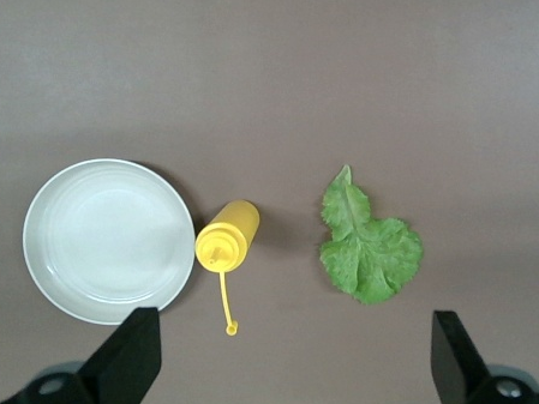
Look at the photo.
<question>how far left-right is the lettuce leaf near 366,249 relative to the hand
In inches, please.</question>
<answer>2.3 inches right</answer>
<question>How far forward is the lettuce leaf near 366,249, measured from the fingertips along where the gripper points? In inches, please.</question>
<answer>15.4 inches</answer>
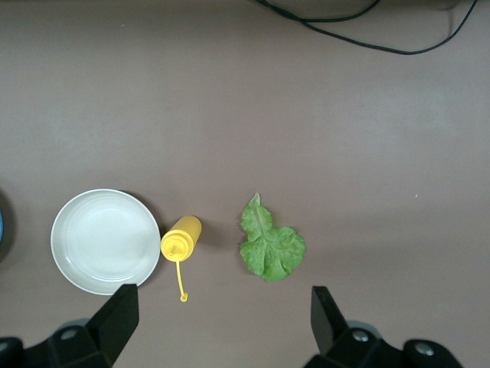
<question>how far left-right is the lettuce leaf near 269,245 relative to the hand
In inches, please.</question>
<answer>2.3 inches right</answer>
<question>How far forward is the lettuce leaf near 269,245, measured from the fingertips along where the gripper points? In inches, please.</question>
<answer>15.4 inches</answer>
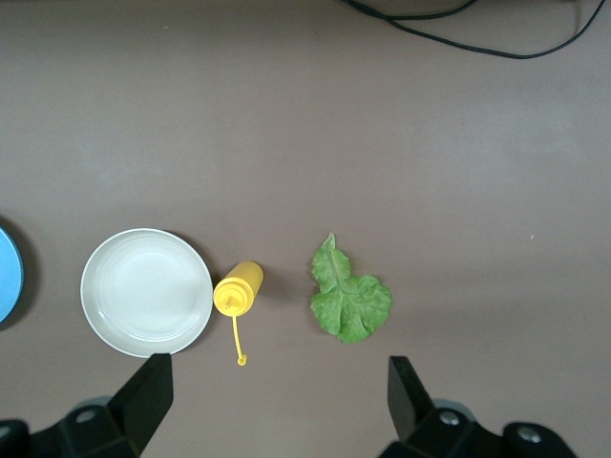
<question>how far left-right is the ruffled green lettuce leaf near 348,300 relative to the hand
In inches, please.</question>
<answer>3.1 inches right</answer>
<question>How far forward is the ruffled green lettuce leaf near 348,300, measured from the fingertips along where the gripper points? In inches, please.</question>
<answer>15.6 inches</answer>
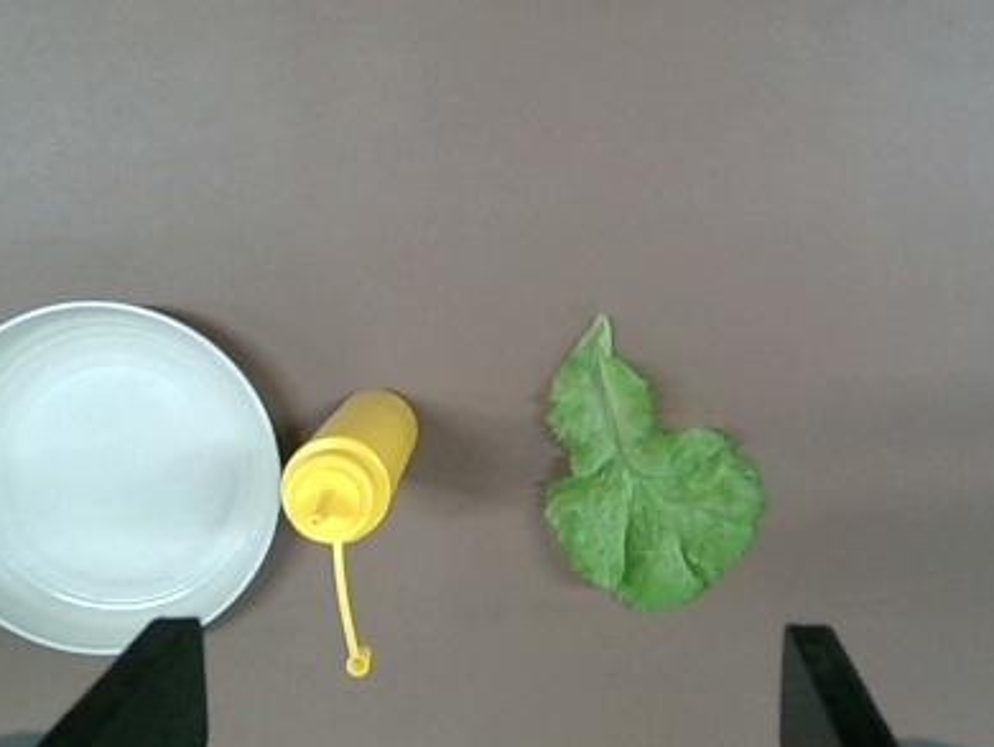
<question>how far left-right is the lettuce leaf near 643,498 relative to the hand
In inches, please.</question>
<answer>2.3 inches right</answer>
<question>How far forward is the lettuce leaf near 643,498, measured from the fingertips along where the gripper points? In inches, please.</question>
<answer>15.4 inches</answer>
